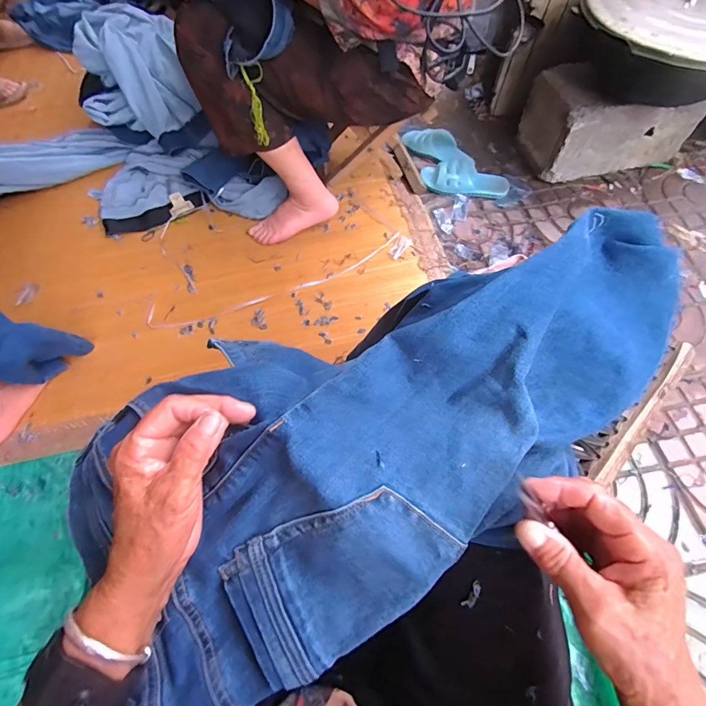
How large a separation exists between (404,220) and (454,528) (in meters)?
0.835

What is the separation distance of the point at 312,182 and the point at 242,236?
22.4cm

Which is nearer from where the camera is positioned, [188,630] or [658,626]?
[658,626]

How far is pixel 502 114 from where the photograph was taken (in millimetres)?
1170

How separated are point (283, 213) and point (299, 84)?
0.284 m

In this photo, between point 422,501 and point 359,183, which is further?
point 359,183

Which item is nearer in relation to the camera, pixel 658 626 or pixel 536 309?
pixel 658 626

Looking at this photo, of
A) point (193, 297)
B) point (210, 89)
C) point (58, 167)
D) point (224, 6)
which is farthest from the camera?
point (58, 167)

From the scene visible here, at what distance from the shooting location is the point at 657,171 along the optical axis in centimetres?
107.3

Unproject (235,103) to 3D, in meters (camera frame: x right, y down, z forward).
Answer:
(-0.215, -0.456, 0.738)

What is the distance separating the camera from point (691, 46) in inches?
27.80

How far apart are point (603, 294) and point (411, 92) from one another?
22.99 inches

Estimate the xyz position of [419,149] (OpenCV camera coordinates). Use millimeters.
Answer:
(180, -553, 1097)

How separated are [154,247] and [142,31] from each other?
1.874 feet

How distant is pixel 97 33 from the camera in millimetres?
1006

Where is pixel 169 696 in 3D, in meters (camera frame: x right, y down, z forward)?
(-0.124, 0.232, 0.273)

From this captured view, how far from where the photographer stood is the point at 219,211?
1.027 meters

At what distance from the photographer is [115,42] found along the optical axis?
999mm

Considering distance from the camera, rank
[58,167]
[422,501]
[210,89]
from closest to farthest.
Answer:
[422,501] → [210,89] → [58,167]

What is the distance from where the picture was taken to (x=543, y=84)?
97.4 centimetres

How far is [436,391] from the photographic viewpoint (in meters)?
0.301

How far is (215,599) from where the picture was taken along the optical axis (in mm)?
289

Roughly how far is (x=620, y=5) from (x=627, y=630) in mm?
1056
